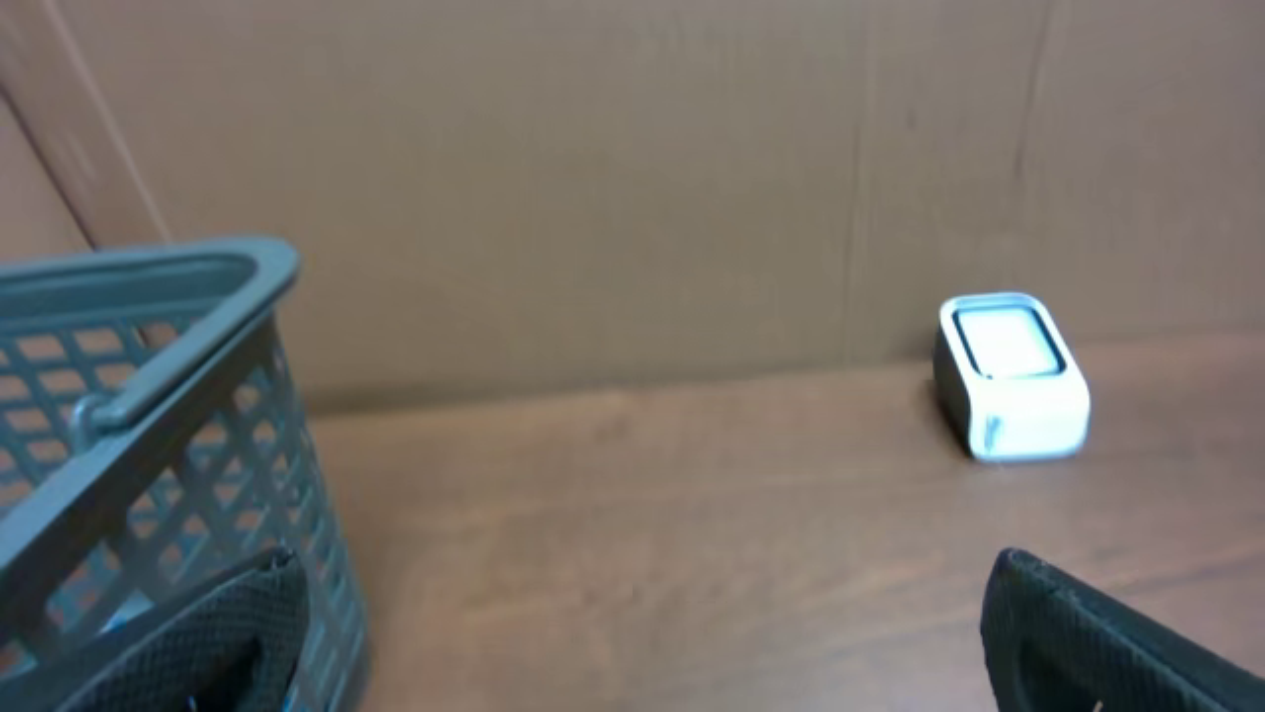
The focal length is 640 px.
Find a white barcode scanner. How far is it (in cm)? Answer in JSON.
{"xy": [1012, 388], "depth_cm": 50.0}
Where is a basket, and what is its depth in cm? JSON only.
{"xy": [161, 471], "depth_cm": 22.9}
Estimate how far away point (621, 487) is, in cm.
55.0
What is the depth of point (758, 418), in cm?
60.8
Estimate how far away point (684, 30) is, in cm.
50.7
